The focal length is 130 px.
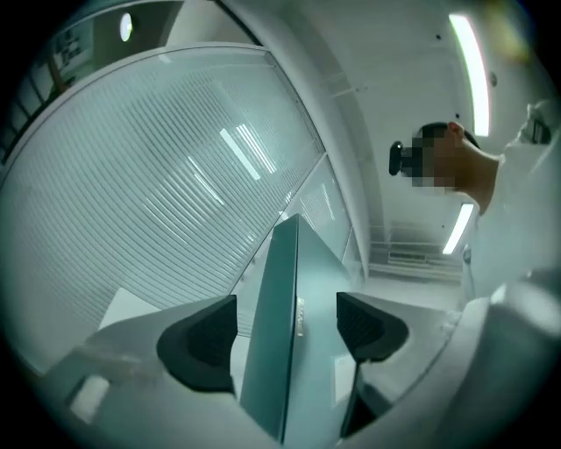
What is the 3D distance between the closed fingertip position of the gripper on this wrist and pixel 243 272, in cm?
52.5

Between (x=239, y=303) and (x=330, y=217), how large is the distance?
3.362 ft

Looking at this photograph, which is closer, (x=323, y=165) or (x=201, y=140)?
(x=201, y=140)

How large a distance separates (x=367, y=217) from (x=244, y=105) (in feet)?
9.002

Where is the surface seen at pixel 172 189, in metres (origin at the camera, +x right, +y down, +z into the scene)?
(-0.378, -0.122, 0.371)

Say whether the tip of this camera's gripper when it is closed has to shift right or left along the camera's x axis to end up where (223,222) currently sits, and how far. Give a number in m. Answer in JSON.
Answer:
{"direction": "left", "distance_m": 0.246}

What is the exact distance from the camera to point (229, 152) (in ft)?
1.691

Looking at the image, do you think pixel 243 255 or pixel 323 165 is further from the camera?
pixel 323 165

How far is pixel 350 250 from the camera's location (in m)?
1.678

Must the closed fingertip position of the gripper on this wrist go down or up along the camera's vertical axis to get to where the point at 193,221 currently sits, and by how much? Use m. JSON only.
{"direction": "up", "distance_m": 0.067}

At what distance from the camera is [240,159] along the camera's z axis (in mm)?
558

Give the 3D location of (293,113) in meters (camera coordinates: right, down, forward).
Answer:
(0.083, -0.837, 0.817)

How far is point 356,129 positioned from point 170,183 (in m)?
2.181

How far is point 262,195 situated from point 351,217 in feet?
4.725

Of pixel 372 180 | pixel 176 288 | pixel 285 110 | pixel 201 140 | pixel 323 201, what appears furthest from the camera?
pixel 372 180

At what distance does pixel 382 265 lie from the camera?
245.1 centimetres

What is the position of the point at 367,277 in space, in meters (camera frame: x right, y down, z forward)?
(2.038, 1.251, 2.711)

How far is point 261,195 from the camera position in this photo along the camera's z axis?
0.650 m

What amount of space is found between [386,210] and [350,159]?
1254mm

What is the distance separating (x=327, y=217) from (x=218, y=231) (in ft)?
3.109

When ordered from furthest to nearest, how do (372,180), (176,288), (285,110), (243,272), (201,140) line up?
(372,180), (285,110), (243,272), (201,140), (176,288)

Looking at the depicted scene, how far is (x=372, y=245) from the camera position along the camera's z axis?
277.4 centimetres

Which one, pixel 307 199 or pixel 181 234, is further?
pixel 307 199

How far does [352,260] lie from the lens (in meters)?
1.807

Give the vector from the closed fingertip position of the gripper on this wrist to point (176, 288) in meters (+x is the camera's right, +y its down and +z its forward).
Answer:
(-0.387, 0.173, 0.265)

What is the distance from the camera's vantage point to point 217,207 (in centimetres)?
49.6

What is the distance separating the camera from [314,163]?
3.318 feet
